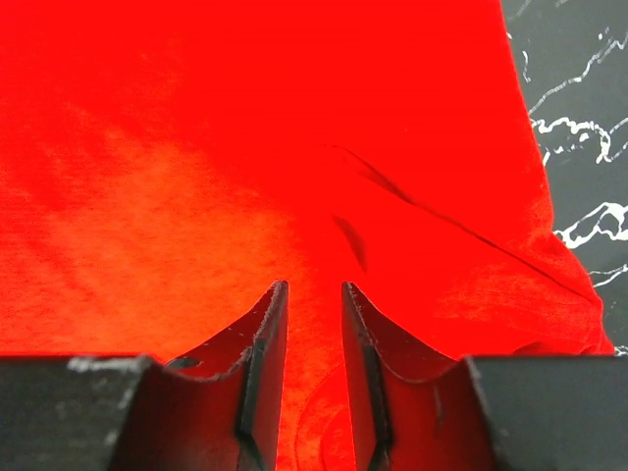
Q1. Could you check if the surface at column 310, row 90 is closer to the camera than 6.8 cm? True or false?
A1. false

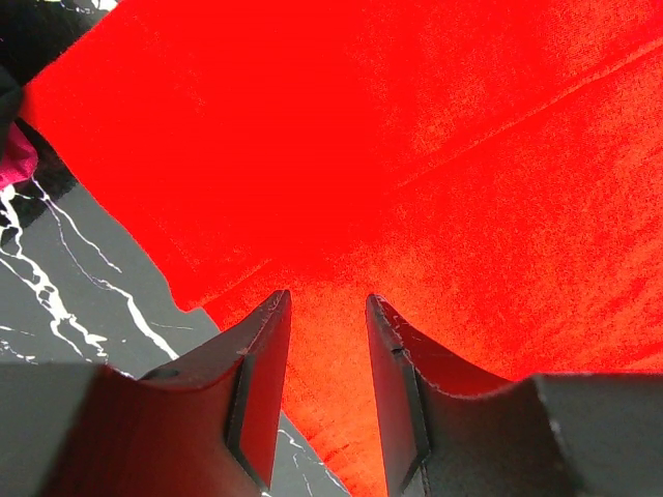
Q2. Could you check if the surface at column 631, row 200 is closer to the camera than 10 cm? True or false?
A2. false

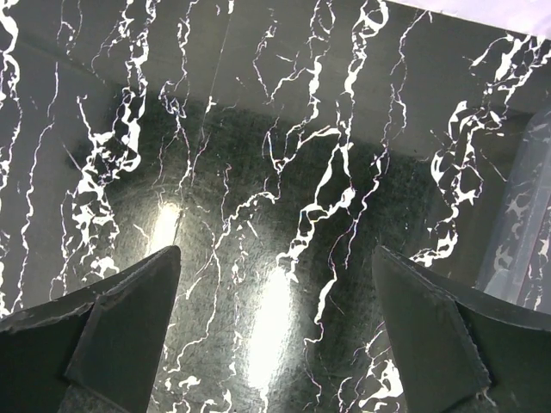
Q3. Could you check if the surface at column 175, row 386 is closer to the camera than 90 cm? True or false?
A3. true

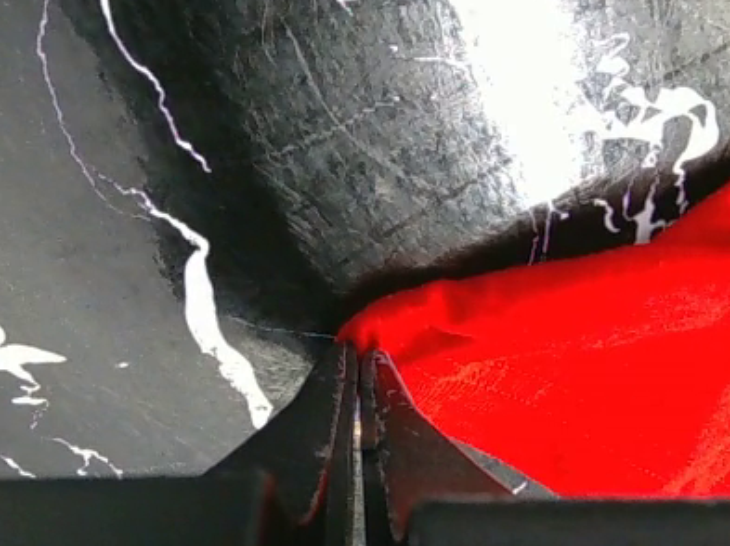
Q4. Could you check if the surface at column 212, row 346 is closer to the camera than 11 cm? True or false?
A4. false

